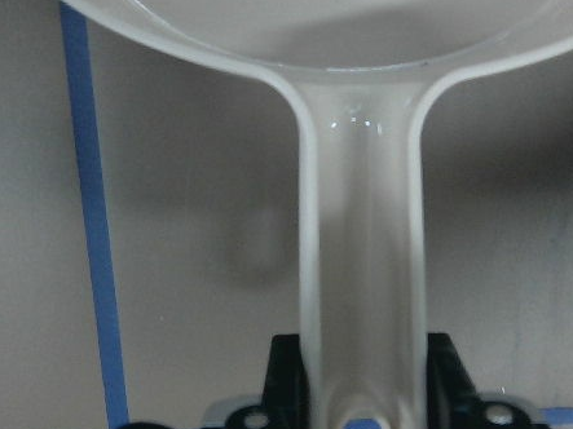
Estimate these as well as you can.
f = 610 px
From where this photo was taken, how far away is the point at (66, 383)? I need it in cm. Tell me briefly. Roughly 27.9 cm.
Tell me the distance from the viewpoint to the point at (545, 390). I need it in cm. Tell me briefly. Approximately 28.3 cm.
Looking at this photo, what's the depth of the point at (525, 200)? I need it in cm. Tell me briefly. 26.4 cm.
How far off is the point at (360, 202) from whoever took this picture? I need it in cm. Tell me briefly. 15.5 cm, roughly.
